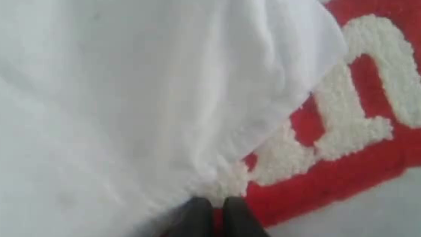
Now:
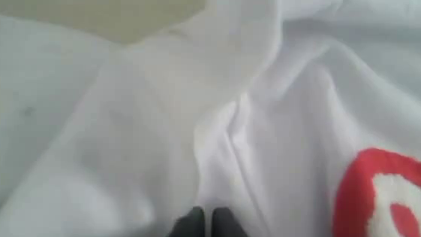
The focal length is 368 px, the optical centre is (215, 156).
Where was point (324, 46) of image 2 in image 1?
out of view
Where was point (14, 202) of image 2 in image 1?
out of view
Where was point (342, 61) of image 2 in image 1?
out of view
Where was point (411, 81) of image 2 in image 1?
out of view
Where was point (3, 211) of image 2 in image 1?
out of view
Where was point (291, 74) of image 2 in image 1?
out of view
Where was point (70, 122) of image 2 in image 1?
out of view
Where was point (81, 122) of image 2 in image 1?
out of view
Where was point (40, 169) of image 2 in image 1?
out of view
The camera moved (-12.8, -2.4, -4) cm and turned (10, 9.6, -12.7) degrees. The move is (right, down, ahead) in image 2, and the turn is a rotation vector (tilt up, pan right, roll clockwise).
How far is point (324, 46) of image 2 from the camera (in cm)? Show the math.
In image 1: out of view, so can't triangulate
Depth ≈ 16.3 cm
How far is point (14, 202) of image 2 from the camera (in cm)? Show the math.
In image 1: out of view, so can't triangulate
Depth ≈ 11.5 cm
